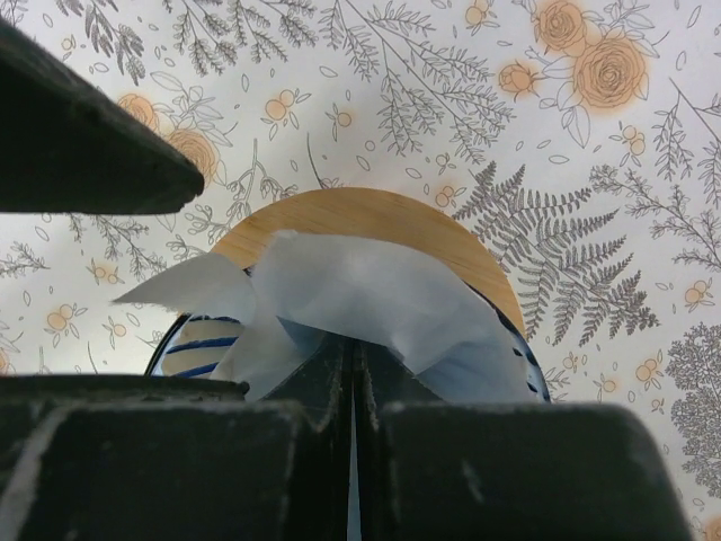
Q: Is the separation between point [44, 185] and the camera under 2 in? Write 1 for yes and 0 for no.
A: 0
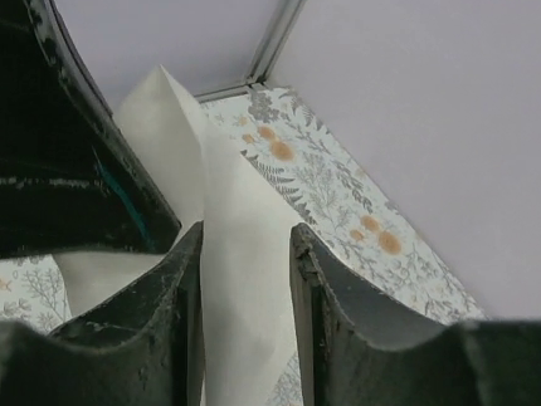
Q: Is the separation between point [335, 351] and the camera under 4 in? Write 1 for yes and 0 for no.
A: 1
